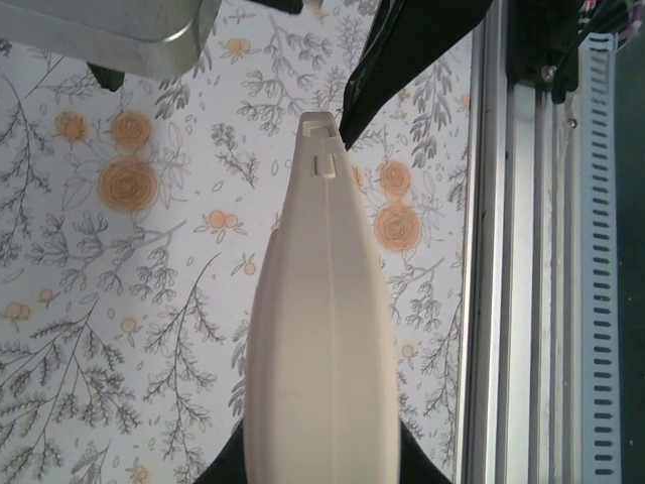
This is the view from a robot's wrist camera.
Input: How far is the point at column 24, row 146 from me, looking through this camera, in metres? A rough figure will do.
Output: 0.29 metres
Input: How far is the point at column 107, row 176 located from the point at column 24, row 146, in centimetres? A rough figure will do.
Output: 6 centimetres
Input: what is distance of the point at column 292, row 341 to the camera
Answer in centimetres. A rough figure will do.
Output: 6 centimetres
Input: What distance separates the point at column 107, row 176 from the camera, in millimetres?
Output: 297 millimetres
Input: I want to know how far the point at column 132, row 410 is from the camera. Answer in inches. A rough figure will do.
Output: 11 inches
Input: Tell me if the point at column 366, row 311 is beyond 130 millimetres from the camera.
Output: No
